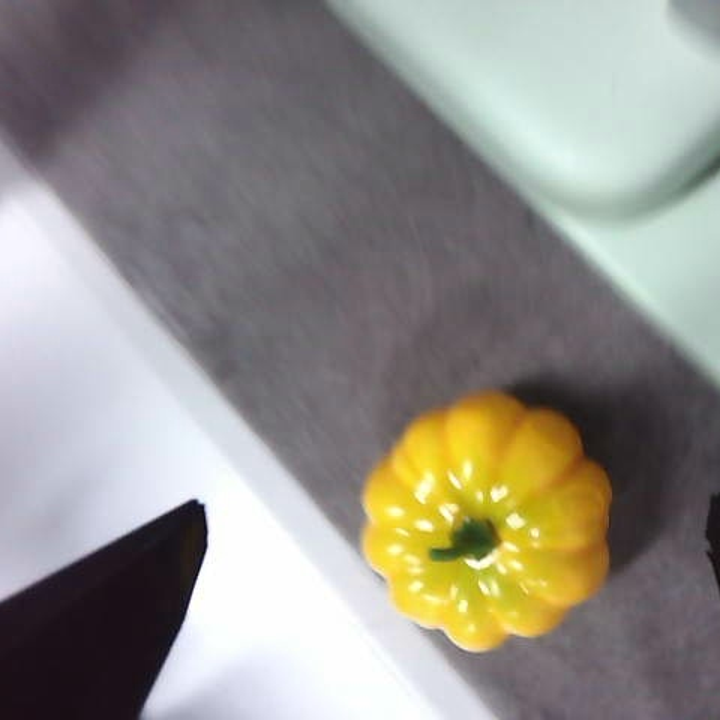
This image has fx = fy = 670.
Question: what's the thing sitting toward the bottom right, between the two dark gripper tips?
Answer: it looks like a small shiny yellow-orange pumpkin with a green stem.

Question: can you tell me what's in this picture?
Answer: a glossy yellow-orange toy-like pumpkin sits on a grey surface between a white area and a pale green object, with dark gripper tips poking in at the edges.

Question: Lateral shift needed to align the end effector with the pumpkin at (488, 518)?
Answer: 0.009 m right, approximately.

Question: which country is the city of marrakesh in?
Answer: morocco

